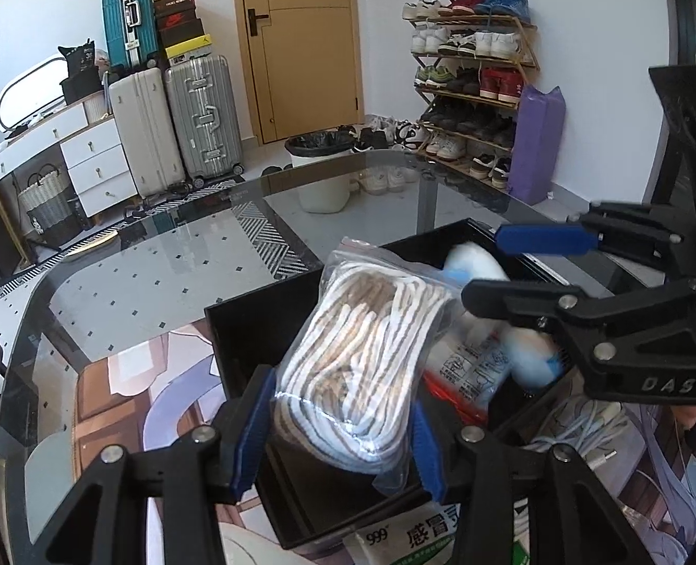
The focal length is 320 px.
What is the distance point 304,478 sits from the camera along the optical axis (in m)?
0.15

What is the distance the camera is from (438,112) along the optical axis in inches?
61.79

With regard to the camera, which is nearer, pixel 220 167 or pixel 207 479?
pixel 207 479

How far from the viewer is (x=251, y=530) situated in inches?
4.88

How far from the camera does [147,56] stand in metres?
1.09

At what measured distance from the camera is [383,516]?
9.4 centimetres

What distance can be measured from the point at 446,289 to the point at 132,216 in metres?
1.82

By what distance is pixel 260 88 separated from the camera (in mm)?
1900

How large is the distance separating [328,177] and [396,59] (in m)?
2.00

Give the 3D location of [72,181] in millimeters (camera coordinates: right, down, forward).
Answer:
(-1467, -555, 1176)

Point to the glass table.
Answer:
(157, 282)

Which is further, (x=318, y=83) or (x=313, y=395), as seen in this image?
(x=318, y=83)

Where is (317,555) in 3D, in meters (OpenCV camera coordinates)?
(-0.014, 0.135, 0.115)

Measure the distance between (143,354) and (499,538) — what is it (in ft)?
0.86

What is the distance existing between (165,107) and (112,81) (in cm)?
36.4

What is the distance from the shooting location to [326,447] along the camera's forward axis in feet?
0.31

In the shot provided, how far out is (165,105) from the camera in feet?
4.15

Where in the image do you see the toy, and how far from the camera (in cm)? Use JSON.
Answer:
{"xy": [476, 267], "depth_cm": 17.8}

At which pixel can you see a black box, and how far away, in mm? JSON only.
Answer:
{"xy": [246, 329], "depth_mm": 162}

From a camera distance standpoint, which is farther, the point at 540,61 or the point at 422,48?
the point at 422,48
